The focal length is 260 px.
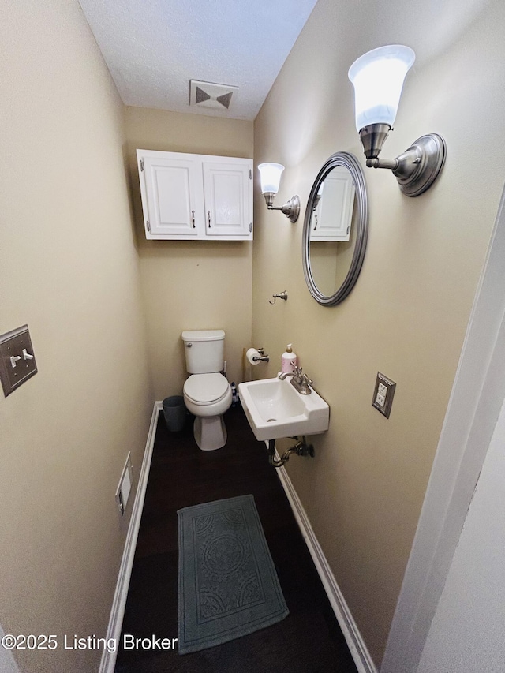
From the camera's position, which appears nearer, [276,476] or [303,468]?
[303,468]

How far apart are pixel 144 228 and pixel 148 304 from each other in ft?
2.04

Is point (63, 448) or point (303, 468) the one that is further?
point (303, 468)

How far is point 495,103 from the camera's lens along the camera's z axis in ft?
1.61

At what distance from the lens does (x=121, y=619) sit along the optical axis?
3.57 ft

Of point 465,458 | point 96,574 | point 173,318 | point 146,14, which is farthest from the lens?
point 173,318

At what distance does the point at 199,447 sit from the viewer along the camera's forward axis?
209 cm

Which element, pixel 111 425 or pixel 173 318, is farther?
pixel 173 318

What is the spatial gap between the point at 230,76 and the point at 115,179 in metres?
0.91

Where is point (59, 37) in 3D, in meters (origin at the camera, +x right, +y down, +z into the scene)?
(-0.66, -1.02, 0.88)

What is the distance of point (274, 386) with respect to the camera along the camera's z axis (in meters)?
1.52

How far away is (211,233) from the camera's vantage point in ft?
6.64

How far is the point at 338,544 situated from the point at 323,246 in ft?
4.30

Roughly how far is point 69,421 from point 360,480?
1014mm

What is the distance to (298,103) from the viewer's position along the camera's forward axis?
129 centimetres

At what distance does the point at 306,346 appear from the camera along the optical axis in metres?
1.35

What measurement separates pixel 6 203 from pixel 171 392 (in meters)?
2.18

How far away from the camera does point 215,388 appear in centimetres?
205

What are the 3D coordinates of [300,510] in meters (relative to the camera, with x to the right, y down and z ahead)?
(0.28, 1.01, 1.49)

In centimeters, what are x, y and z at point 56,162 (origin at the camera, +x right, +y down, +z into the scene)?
(-62, -55, 81)

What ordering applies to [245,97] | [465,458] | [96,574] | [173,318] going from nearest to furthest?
1. [465,458]
2. [96,574]
3. [245,97]
4. [173,318]

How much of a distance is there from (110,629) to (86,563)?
0.43m

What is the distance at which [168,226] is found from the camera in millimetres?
1934
